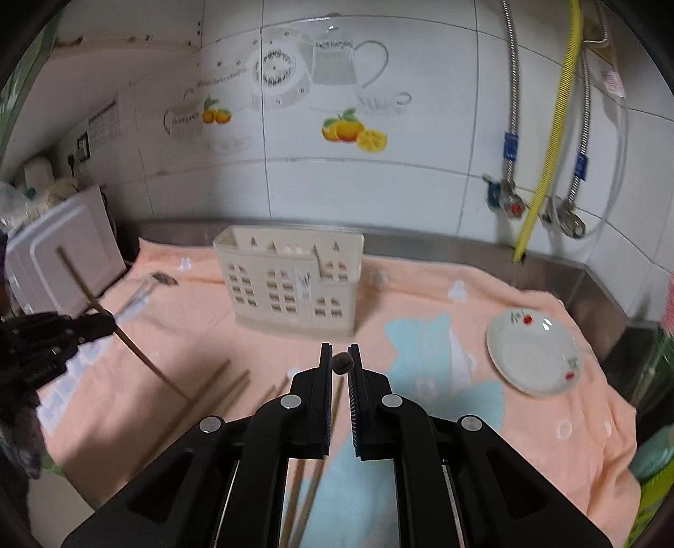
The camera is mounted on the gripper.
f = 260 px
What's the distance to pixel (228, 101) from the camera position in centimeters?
32.9cm
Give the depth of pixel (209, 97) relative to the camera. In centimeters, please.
32.4cm
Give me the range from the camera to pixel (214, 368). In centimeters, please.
32.4cm
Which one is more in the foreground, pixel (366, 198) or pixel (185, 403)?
pixel (185, 403)
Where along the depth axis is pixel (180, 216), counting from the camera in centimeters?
48.7cm
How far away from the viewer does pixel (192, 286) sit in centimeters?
46.6cm
